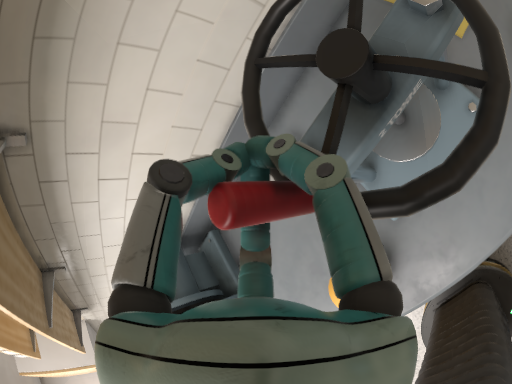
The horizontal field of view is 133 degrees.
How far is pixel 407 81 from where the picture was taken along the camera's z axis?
0.430ft

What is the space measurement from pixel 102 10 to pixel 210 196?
0.349 meters

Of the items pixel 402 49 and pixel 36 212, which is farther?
pixel 36 212

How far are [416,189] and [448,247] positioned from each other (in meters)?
0.310

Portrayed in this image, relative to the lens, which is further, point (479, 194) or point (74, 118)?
point (74, 118)

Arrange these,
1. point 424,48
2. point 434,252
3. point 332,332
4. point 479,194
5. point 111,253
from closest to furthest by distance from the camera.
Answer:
point 332,332
point 424,48
point 479,194
point 434,252
point 111,253

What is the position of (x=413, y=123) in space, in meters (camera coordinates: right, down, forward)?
(0.199, -0.086, 0.218)

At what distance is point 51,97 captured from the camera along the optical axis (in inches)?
9.05

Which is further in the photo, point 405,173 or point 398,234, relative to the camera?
point 398,234

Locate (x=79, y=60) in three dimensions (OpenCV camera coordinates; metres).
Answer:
(-0.279, -0.208, 0.222)

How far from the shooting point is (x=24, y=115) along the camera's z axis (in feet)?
0.690

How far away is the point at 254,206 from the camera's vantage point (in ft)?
0.316

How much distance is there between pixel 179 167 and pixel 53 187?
1.625ft

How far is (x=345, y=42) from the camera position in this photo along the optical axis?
0.111m

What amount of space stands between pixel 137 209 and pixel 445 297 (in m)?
1.151

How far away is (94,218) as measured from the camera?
0.480 meters

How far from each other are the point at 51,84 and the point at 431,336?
126.7 centimetres

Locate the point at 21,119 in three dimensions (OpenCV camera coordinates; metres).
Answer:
(-0.411, -0.127, 0.210)

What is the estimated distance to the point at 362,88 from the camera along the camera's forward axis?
12.8cm

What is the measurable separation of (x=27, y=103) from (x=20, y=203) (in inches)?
10.25

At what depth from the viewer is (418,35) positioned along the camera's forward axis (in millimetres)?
113

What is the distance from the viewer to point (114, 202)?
486mm

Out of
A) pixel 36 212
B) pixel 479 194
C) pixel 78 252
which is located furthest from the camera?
pixel 78 252
